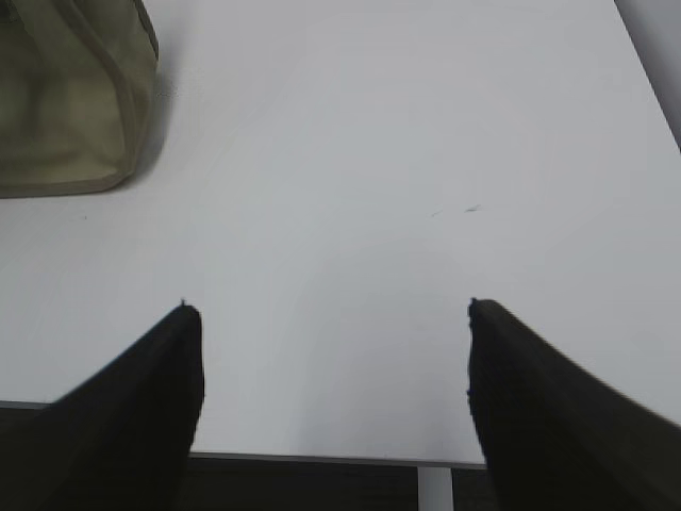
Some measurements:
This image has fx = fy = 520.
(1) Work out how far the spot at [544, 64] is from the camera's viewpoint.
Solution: About 0.484 m
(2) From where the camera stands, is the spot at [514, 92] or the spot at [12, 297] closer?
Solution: The spot at [12, 297]
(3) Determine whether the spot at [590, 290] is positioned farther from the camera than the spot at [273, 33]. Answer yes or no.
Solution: No
